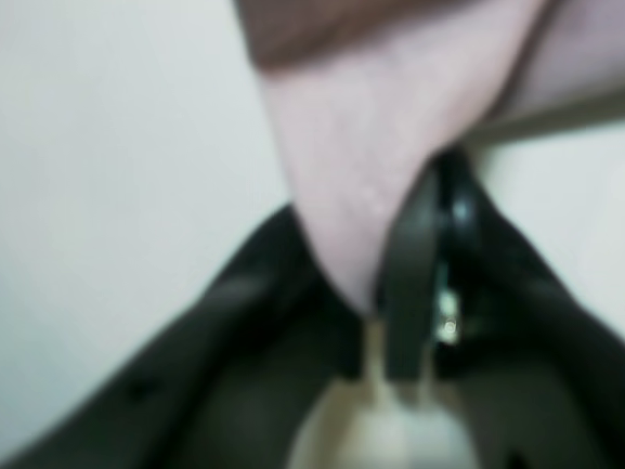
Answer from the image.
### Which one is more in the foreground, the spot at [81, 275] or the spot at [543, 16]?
spot at [543, 16]

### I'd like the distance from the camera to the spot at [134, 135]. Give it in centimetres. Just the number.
13.8

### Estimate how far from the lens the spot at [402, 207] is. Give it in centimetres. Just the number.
9.4

